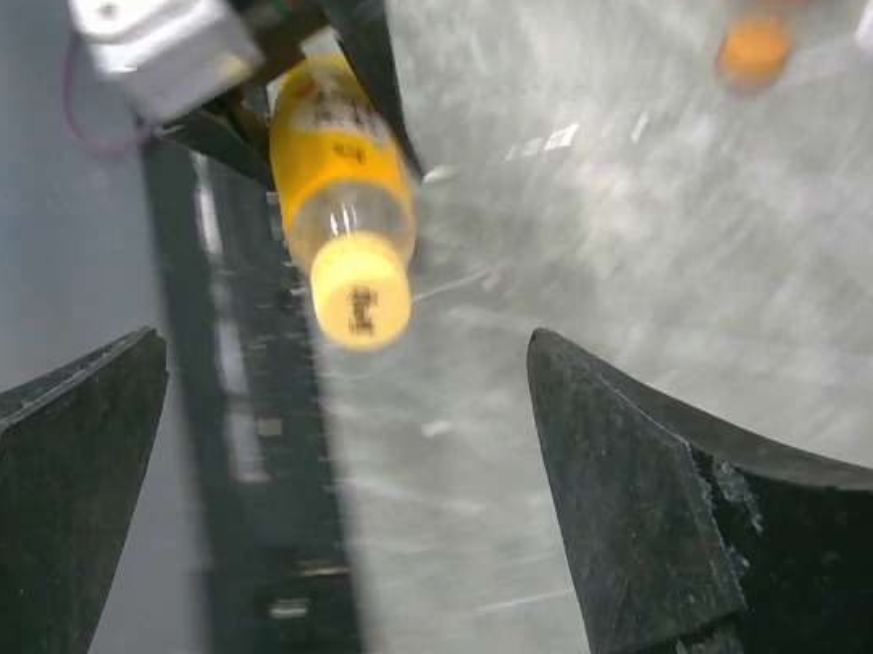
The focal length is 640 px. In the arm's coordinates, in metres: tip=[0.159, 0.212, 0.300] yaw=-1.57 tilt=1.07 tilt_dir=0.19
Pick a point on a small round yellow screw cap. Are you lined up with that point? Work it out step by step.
Small round yellow screw cap: pixel (360, 306)
Going straight down, the gripper lands at: (508, 360)
Error right in the image ~ -0.010 m
Error up in the image ~ 0.013 m
Image right, in the arm's axes = (cos(yaw), sin(yaw)) = (cos(-1.57), sin(-1.57)) = (0.001, -1.000)
Image up, in the arm's axes = (-sin(yaw), cos(yaw)) = (1.000, 0.001)
Move = error right * image right + error up * image up = -0.010 * (0.001, -1.000) + 0.013 * (1.000, 0.001) = (0.013, 0.010) m
Target = tip + move = (0.159, 0.212) + (0.013, 0.010) = (0.172, 0.222) m
Distance to move = sqrt(0.013**2 + 0.010**2) = 0.016 m
Lined up (within 0.02 m)? 0.016 < 0.02, so yes
